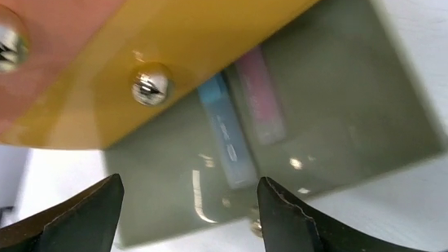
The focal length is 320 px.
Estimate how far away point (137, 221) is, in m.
0.257
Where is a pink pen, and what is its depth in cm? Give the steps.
Position in the image: (260, 99)
Edge pixels: (247, 100), (274, 91)
Apparent span = √((274 − 247)² + (100 − 91)²) = 28 px
True span ≈ 2.1 cm
Depth = focal length × true span / apparent span = 320 × 2.1 / 28 = 24.0 cm
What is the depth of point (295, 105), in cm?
23.4
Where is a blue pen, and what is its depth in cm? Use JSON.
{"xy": [227, 134], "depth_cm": 25.6}
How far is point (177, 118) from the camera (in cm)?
28.3
